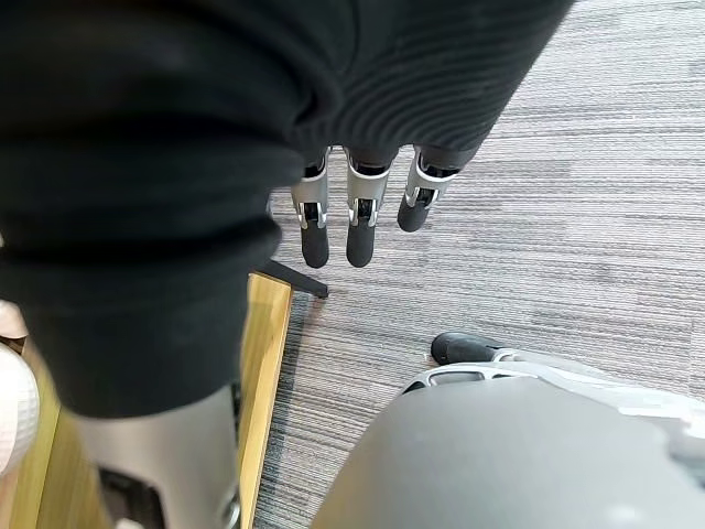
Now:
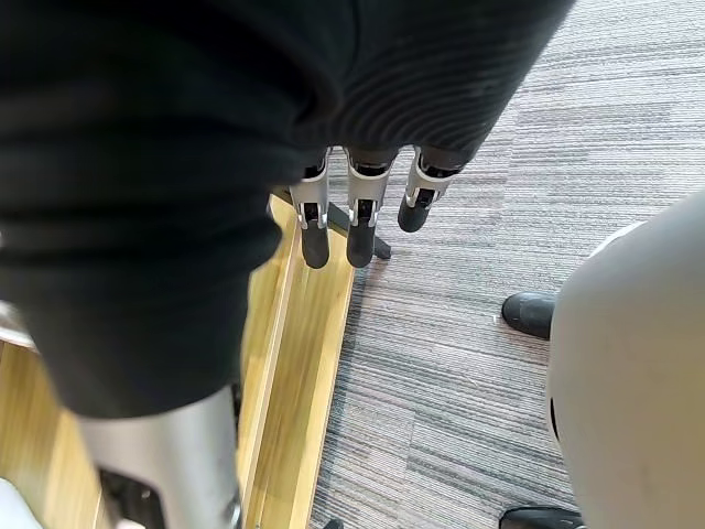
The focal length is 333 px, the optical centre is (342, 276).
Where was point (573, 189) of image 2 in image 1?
[489, 235]
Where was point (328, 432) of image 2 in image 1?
[266, 480]
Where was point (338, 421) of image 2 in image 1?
[276, 467]
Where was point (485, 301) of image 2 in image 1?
[416, 339]
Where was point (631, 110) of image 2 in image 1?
[537, 166]
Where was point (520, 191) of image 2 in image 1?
[444, 236]
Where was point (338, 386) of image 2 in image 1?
[276, 429]
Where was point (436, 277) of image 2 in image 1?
[371, 315]
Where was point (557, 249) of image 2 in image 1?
[478, 291]
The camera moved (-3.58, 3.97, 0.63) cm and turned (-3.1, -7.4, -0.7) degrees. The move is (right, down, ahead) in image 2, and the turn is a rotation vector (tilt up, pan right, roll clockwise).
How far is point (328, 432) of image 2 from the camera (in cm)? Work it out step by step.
Same point in image 1: (266, 480)
Lens distortion: small
Without the rotation = (266, 480) rotated by (3.1, 7.4, 0.7) degrees = (310, 451)
Parallax in y = 451 - 432 = 19 px
Pixels from centre = 451 - 276 = 175 px
Depth = (focal length * move down - pixels from centre * move ahead) / parallax = (333 * 3.97 - 175 * 0.63) / 19 = (1322.01 - 110.25) / 19 = 1211.76 / 19 = 63.8 cm
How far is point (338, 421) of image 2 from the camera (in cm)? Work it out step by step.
Same point in image 1: (276, 467)
Lens distortion: small
Without the rotation = (276, 467) rotated by (3.1, 7.4, 0.7) degrees = (319, 440)
Parallax in x = 319 - 338 = -19 px
Pixels from centre = 319 - 342 = -23 px
Depth = (focal length * move right - pixels from centre * move ahead) / parallax = (333 * (-3.58) - (-23) * 0.63) / (-19) = (-1192.14 - (-14.49)) / (-19) = -1177.65 / (-19) = 62.0 cm
